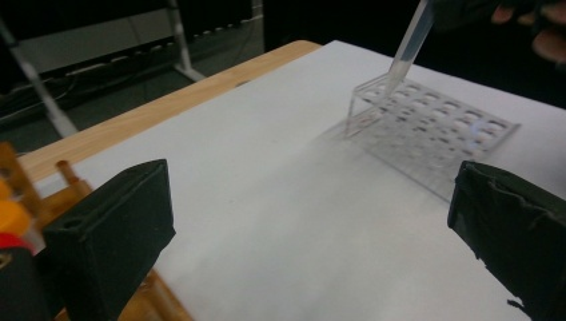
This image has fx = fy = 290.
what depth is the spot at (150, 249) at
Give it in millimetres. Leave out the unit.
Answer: 72
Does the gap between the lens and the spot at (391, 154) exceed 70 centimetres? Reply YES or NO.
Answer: NO
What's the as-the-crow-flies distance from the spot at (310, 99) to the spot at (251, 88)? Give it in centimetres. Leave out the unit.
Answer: 10.1
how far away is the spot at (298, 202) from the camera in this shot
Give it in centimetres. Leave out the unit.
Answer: 30.6
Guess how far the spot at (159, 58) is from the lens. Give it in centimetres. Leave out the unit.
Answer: 200.5
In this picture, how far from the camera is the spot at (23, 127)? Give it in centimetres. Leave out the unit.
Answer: 143.2
